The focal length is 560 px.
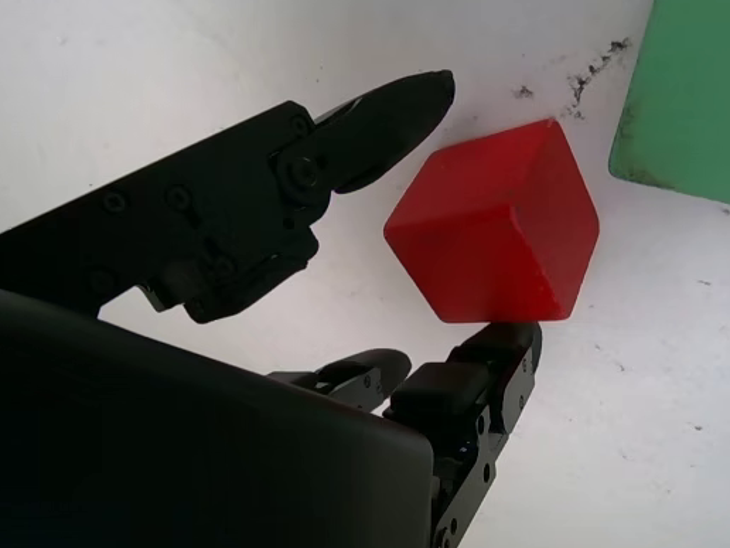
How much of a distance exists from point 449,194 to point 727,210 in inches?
3.51

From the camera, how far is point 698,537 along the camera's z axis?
32.5cm

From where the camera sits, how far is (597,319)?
0.776 ft

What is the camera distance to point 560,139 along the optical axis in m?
0.181

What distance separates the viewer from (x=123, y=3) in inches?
9.69

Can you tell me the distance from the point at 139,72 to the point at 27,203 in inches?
10.37

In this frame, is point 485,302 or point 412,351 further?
point 412,351

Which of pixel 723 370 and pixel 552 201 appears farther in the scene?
pixel 723 370

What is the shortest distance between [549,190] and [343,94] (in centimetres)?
9.3

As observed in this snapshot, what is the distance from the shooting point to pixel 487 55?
0.587ft

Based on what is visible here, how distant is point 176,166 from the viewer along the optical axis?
83 mm

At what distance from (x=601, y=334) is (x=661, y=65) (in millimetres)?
158

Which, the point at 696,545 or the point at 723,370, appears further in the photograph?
the point at 696,545

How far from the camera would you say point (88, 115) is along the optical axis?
0.326m

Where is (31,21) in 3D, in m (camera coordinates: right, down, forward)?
(-0.168, -0.127, 0.291)

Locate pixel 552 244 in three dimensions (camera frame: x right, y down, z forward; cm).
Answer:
(5.7, -0.9, 16.7)

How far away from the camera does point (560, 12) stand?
0.158m

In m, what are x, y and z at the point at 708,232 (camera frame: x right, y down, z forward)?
(0.115, -0.014, 0.182)

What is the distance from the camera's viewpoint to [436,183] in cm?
19.0

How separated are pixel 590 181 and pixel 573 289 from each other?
4.1 cm

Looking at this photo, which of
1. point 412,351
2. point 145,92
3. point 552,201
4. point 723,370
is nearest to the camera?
point 552,201

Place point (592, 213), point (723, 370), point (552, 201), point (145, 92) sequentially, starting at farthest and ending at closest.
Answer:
1. point (145, 92)
2. point (723, 370)
3. point (592, 213)
4. point (552, 201)

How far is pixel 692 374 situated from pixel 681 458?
0.238ft
